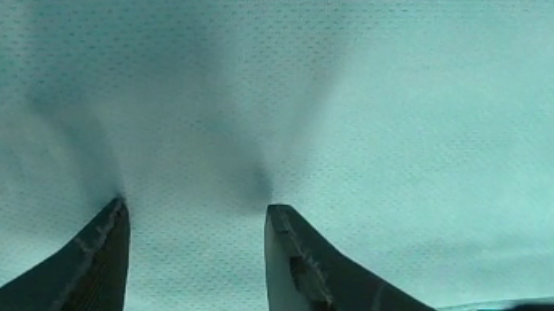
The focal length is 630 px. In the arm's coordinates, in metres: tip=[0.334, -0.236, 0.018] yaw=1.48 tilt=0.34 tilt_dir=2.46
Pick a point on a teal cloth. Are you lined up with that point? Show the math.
Teal cloth: pixel (496, 121)
Where the gripper would land: (199, 214)
Gap right in the image ~ 0.074 m
Gap up in the image ~ 0.017 m
Image right, in the arm's axes = (cos(yaw), sin(yaw)) = (cos(1.48), sin(1.48)) = (0.091, 0.996)
Image up, in the arm's axes = (-sin(yaw), cos(yaw)) = (-0.996, 0.091)
Move = gap right * image right + gap up * image up = 0.074 * (0.091, 0.996) + 0.017 * (-0.996, 0.091) = (-0.010, 0.075) m
New position = tip + move = (0.334, -0.236) + (-0.010, 0.075) = (0.324, -0.161) m
Distance to move = sqrt((-0.010)**2 + 0.075**2) = 0.076 m
Lined up (within 0.02 m)? 0.076 >= 0.02, so no
